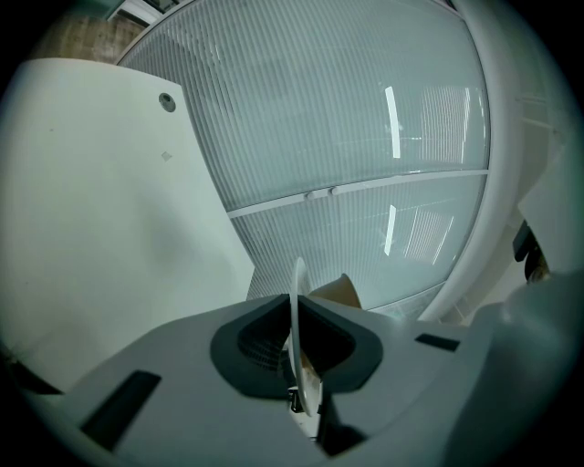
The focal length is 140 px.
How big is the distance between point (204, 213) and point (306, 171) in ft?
1.27

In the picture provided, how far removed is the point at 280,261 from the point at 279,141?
1.863 ft

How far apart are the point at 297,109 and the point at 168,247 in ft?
1.83

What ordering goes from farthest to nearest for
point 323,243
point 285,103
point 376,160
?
point 323,243
point 376,160
point 285,103

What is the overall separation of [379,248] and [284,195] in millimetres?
596

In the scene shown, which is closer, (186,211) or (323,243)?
(186,211)

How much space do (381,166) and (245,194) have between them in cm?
58.5

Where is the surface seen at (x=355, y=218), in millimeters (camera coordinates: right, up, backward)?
(290, 59, -609)

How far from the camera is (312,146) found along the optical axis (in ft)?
1.50

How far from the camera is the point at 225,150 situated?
17.83 inches

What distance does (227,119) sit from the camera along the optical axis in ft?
1.29

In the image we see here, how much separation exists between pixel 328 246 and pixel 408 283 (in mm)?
849

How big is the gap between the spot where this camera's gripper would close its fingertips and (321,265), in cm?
68.0

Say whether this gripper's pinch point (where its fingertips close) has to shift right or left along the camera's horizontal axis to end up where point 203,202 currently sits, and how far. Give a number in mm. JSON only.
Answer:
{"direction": "left", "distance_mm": 283}

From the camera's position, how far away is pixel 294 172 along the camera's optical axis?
1.671 feet

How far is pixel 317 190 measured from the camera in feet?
1.69

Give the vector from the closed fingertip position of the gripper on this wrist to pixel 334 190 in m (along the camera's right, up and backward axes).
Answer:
(0.151, 0.211, -0.398)

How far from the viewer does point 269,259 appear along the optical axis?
0.73 meters

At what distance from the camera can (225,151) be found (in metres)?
0.46

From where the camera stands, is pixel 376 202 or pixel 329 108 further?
pixel 376 202

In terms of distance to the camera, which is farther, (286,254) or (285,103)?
(286,254)

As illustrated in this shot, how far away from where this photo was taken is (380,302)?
3.275ft

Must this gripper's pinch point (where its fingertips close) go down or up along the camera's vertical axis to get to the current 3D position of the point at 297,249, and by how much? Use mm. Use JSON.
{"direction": "down", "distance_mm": 41}

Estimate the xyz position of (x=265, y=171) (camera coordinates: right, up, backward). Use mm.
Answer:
(-106, 230, -506)

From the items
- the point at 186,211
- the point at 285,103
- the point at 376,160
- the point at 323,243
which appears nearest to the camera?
the point at 186,211

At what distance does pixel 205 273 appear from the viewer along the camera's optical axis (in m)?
0.34

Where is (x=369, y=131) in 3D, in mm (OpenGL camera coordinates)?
(287, 376, -416)
